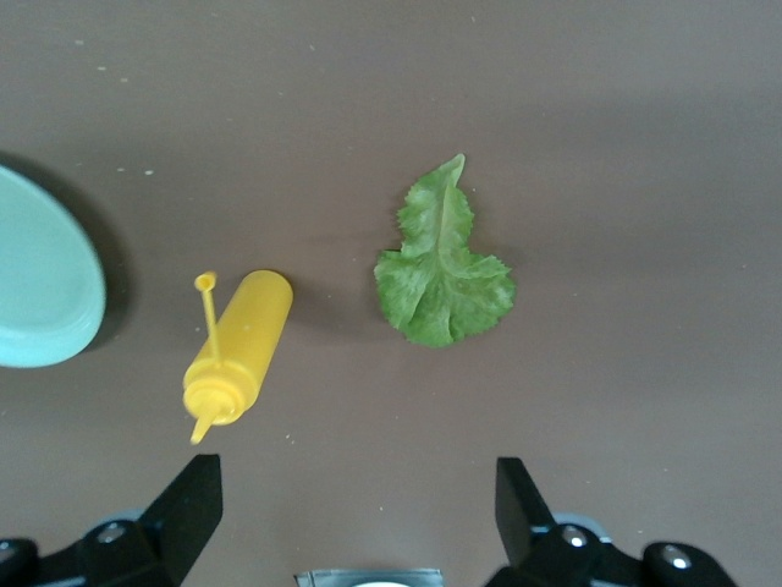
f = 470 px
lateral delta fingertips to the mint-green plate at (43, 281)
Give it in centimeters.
left 30.0 cm

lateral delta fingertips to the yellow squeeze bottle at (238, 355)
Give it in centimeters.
left 9.0 cm

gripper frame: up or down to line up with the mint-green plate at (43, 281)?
up

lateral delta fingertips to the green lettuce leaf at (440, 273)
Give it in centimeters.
right 5.2 cm

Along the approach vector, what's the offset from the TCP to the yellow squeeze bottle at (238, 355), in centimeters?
~14.9 cm

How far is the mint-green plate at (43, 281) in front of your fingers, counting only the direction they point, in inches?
~10.4 in

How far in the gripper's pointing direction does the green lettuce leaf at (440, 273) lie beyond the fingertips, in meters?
~0.245 m

